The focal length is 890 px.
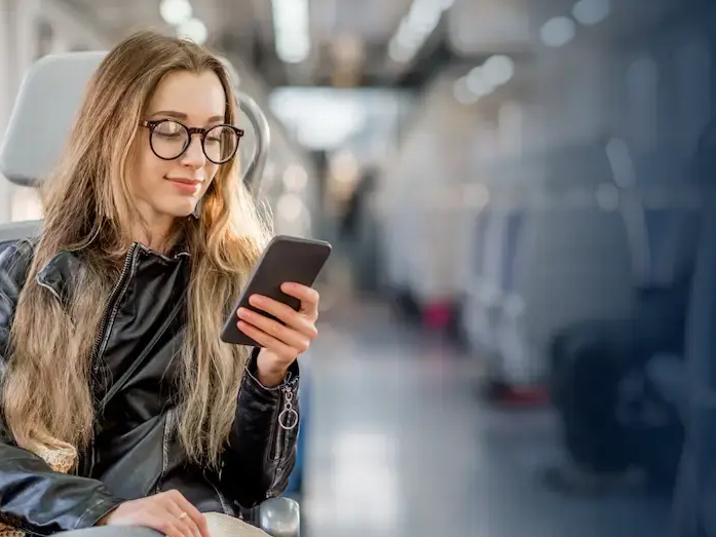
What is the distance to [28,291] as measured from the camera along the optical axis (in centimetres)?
124

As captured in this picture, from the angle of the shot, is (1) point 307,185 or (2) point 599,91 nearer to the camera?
(2) point 599,91

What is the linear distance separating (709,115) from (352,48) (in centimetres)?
1024

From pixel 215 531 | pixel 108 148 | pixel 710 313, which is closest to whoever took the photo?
pixel 215 531

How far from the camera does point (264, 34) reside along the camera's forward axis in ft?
32.9

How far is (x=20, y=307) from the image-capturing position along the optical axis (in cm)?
122

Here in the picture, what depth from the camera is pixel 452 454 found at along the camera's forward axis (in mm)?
4249

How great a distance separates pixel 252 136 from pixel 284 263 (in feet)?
1.76

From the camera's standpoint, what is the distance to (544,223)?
13.9ft

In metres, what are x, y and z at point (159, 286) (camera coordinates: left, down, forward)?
(0.29, 0.03, 1.30)

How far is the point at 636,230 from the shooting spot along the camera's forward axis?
282 centimetres

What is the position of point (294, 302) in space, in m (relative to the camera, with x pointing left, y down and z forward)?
(0.08, 0.04, 1.12)

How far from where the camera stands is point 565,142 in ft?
12.4

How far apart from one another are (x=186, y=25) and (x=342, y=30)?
371 centimetres

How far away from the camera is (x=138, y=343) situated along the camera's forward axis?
128 centimetres

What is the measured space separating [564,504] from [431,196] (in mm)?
5564

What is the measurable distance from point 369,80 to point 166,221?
530 inches

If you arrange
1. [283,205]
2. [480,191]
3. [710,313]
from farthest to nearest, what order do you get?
1. [283,205]
2. [480,191]
3. [710,313]

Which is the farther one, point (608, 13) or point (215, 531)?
point (608, 13)

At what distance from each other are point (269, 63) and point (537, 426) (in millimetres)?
8398

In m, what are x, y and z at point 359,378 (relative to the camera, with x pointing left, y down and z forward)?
(-0.01, 0.77, 6.28)

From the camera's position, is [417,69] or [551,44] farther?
[417,69]

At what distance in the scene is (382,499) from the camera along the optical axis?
3.45 metres
